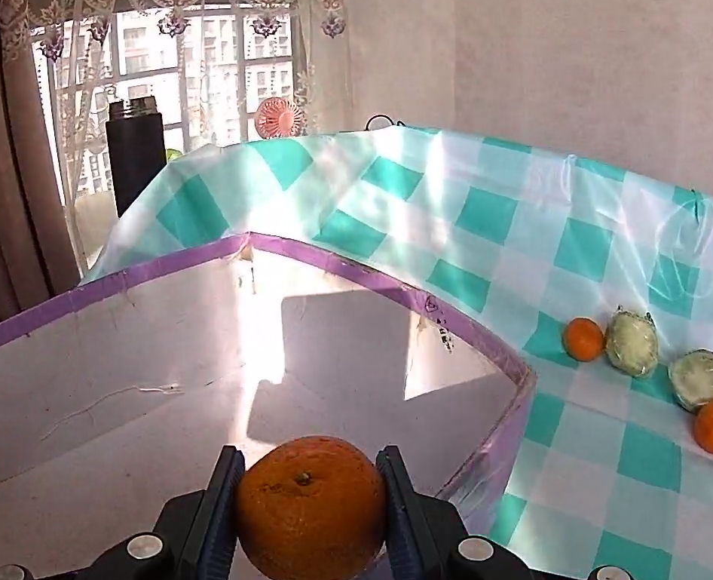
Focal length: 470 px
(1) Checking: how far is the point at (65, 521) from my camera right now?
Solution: 23.3 centimetres
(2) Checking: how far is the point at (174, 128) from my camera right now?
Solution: 113.9 centimetres
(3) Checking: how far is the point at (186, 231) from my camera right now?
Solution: 35.3 centimetres
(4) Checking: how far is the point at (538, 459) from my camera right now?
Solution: 29.8 centimetres
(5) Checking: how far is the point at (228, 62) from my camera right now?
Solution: 108.6 centimetres
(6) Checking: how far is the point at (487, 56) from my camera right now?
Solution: 86.6 centimetres
